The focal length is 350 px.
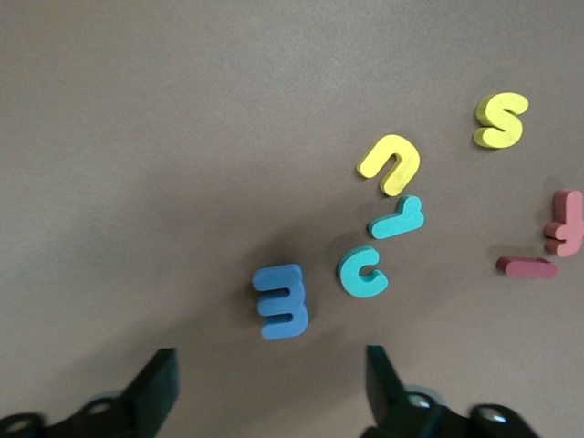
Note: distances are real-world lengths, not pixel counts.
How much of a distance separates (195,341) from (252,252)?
57mm

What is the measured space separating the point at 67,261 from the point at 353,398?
166mm

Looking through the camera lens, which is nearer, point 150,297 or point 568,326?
point 150,297

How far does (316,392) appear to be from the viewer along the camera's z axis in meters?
0.196

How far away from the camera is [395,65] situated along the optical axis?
158 millimetres

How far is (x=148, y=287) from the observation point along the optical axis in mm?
175

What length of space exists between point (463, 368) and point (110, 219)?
0.203m

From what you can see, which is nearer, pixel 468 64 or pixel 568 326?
pixel 468 64

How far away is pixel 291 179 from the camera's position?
167mm

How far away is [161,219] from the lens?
0.548ft

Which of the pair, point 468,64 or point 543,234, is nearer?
point 468,64

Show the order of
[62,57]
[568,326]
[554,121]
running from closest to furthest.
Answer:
[62,57], [554,121], [568,326]

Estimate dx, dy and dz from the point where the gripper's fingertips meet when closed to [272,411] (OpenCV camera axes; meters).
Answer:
(-0.002, 0.043, 0.032)

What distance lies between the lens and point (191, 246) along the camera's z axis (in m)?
0.171

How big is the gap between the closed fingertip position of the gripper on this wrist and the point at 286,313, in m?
0.025

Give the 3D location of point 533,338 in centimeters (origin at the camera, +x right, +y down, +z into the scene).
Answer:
(13.5, 6.6, 19.8)

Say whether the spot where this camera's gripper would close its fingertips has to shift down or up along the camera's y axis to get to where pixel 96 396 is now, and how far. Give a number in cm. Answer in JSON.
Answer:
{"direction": "down", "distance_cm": 3.0}

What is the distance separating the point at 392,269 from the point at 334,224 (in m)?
0.039

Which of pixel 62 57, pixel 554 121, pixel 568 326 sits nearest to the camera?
pixel 62 57

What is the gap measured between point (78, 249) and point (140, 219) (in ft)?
0.112

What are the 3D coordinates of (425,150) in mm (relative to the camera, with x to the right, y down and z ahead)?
(63, -35, 168)

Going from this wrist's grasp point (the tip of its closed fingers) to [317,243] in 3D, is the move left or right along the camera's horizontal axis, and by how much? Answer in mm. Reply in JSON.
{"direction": "right", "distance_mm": 21}

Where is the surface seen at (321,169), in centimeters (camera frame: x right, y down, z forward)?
(1.3, -2.5, 16.7)

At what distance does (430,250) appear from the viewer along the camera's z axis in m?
0.181

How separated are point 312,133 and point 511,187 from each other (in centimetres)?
10.4

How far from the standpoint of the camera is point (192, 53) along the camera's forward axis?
15.1cm

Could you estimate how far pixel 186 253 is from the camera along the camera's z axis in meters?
0.172
